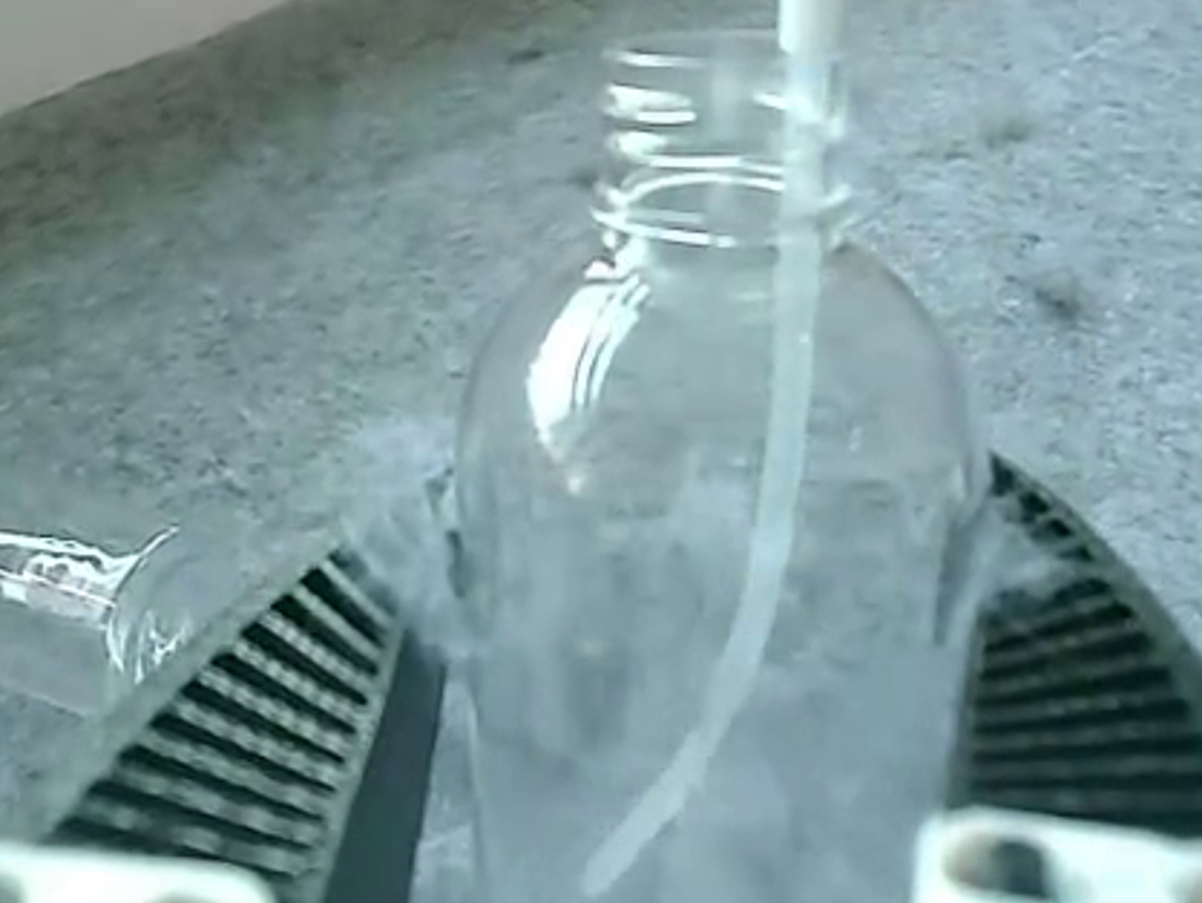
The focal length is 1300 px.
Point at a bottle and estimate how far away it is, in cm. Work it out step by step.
Location: (714, 691)
Edges: (458, 509), (982, 509)
Apparent span = 982 - 458 = 524 px
True span ~ 4.9 cm
Depth = focal length * true span / apparent span = 1300 * 4.9 / 524 = 12.2 cm
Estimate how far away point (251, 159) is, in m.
0.458
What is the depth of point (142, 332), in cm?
37.7
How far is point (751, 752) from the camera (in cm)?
11.9
